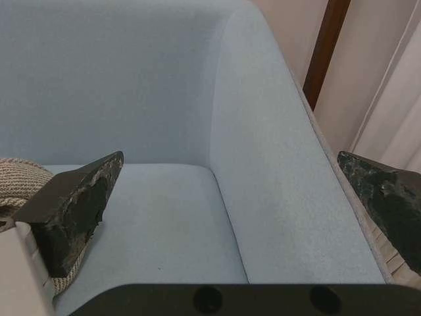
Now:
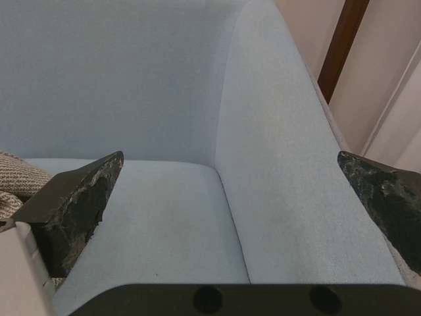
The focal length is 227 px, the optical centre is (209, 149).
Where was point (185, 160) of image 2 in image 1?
[182, 162]
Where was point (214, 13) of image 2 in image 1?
[203, 22]
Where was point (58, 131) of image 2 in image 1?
[58, 138]
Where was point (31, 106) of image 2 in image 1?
[31, 116]
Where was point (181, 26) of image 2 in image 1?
[172, 35]
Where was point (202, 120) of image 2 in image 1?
[197, 123]
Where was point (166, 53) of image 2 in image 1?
[159, 61]
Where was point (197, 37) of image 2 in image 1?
[188, 45]
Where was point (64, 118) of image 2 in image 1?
[63, 126]
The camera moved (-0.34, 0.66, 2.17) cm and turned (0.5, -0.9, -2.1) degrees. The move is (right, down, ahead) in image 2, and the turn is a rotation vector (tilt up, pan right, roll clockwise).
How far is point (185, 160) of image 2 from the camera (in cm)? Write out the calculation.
Match in image 1: (182, 162)
Lens distortion: small
Without the rotation = (182, 162) rotated by (-0.5, 0.9, 2.1) degrees = (185, 163)
Disparity in y = 163 - 160 = 3 px, too small to triangulate
Depth ≈ 49.9 cm
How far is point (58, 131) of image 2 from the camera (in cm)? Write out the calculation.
Match in image 1: (58, 138)
Lens distortion: small
Without the rotation = (58, 138) rotated by (-0.5, 0.9, 2.1) degrees = (64, 135)
Disparity in x = 64 - 58 = 6 px, too small to triangulate
Depth ≈ 44.1 cm
